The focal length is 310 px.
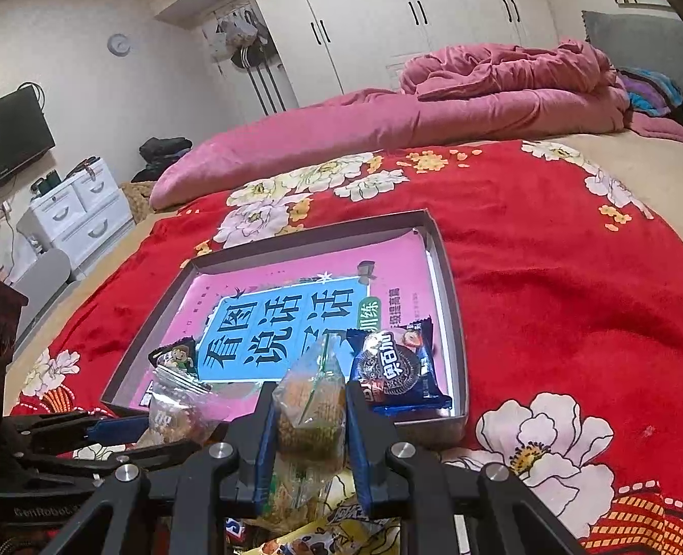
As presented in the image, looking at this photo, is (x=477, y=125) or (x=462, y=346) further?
(x=477, y=125)

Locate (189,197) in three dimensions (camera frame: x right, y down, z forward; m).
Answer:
(-0.410, -0.228, 0.771)

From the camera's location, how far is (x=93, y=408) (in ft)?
0.74

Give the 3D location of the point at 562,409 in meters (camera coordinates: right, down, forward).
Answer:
(0.129, 0.070, 0.134)

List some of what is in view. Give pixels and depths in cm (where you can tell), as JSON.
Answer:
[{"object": "tray", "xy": [461, 412], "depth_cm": 14.8}, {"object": "blanket", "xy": [571, 285], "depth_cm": 20.3}, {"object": "yellow cartoon packet", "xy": [311, 554], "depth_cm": 9.9}, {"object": "pink quilt", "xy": [494, 86], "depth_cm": 57.6}, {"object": "clear-wrapped golden-brown snack", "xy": [311, 406]}]

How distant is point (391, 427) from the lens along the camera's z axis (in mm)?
87

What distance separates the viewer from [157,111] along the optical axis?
6.677ft

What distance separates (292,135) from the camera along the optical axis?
667 mm

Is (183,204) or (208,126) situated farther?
(208,126)

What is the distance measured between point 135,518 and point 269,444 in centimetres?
4.6

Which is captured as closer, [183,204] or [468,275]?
[468,275]

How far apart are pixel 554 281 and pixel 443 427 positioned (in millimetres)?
158

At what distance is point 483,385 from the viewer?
175mm

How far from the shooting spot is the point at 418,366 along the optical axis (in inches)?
6.75

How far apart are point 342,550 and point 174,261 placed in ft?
1.56

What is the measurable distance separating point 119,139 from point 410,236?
235.4cm

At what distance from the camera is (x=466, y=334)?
0.21 m

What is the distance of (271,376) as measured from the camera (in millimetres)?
228
